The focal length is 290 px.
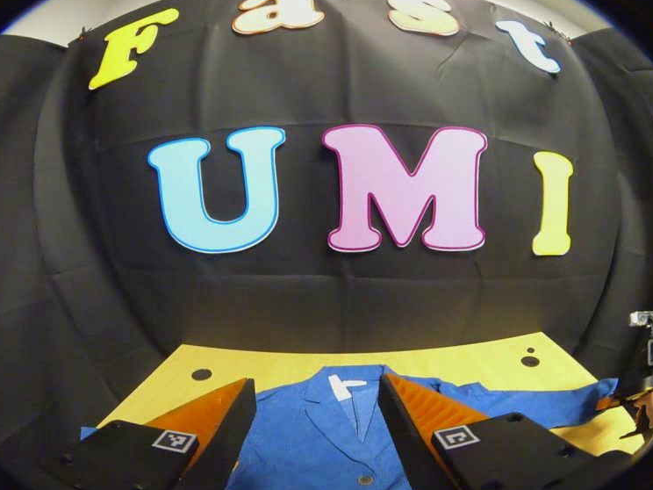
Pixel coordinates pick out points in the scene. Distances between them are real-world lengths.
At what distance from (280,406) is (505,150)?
81.9 cm

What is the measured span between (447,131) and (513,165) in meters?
0.19

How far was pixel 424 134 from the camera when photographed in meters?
0.55

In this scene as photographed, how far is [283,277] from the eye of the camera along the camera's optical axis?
65.2cm

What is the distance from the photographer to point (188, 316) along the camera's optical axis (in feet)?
2.31

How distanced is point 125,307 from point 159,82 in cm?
77.1

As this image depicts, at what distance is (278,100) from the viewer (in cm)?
53.9

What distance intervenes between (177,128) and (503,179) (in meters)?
0.78

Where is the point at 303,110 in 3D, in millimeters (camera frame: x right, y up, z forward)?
(-46, 333, 544)

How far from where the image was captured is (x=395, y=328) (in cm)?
68.4

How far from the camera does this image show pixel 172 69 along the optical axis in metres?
0.51

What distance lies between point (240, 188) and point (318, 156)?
18.8 centimetres

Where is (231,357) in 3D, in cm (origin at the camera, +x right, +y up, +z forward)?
(-26.3, -35.4, 68.8)

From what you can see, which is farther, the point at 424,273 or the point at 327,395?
the point at 424,273

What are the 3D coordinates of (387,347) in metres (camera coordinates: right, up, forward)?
(0.169, -0.311, 0.700)

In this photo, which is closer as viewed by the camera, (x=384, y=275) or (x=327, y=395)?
(x=327, y=395)

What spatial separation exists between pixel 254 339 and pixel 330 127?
0.64 metres

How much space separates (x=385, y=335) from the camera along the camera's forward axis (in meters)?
0.69

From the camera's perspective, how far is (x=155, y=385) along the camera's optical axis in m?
0.53

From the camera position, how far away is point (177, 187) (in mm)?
588
